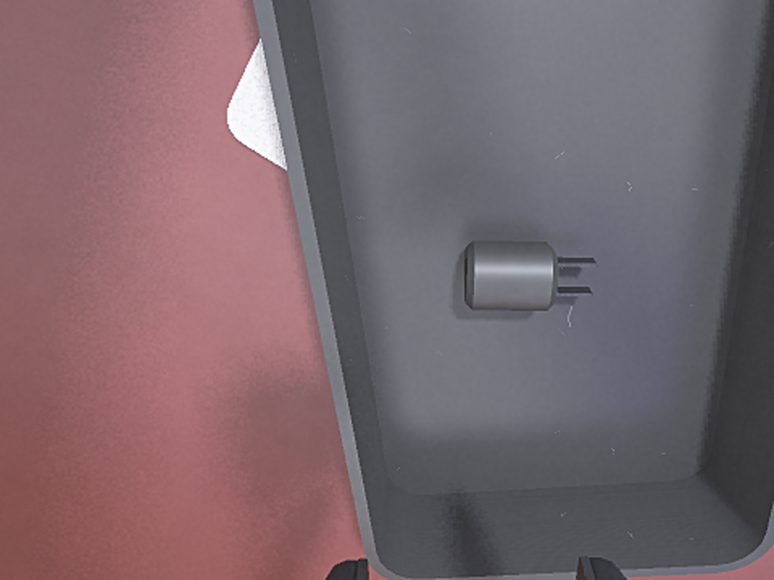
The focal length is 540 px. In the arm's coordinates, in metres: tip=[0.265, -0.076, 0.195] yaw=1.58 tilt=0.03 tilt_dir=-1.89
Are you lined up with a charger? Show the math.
Charger: at (516, 276)
Where the gripper would land: (457, 316)
Gap right in the image ≈ 0.021 m
Gap up in the image ≈ 0.031 m
Image right, in the arm's axes = (cos(yaw), sin(yaw)) = (cos(1.58), sin(1.58)) = (-0.009, 1.000)
Image up, in the arm's axes = (-sin(yaw), cos(yaw)) = (-1.000, -0.009)
Move = gap right · image right + gap up · image up = 0.021 · (-0.009, 1.000) + 0.031 · (-1.000, -0.009) = (-0.031, 0.021) m
Goal = tip + move = (0.265, -0.076) + (-0.031, 0.021) = (0.234, -0.055) m
Distance to move = √((-0.031)² + 0.021²) = 0.037 m
Lined up (within 0.02 m)? 0.037 ≥ 0.02, so no
